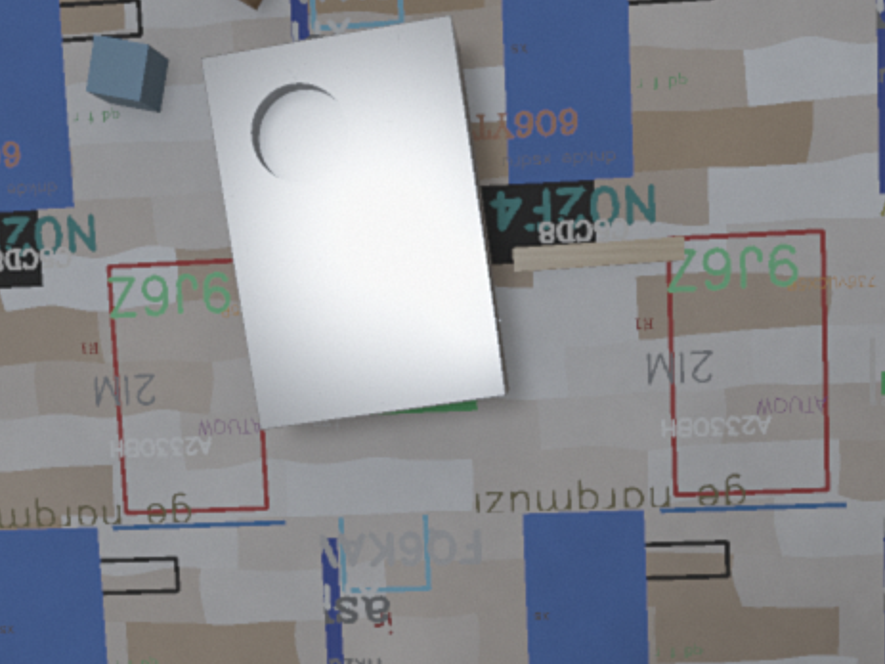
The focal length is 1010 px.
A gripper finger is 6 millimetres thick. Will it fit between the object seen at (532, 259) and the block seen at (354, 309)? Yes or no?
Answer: yes
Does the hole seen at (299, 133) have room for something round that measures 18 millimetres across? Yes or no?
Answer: yes
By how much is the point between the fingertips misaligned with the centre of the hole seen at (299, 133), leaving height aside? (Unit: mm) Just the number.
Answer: 148
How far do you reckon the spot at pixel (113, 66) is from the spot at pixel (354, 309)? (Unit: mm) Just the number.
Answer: 140
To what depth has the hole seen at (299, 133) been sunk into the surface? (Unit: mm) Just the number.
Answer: 12
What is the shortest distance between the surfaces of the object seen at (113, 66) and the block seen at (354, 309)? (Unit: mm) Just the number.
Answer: 28
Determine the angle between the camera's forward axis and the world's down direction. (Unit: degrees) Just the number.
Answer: 6
